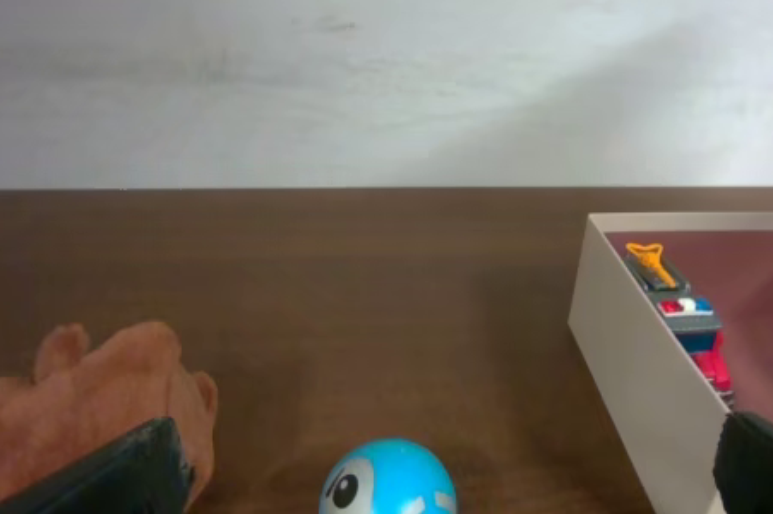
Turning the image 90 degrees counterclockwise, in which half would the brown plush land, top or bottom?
bottom
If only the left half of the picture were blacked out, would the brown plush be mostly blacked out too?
yes
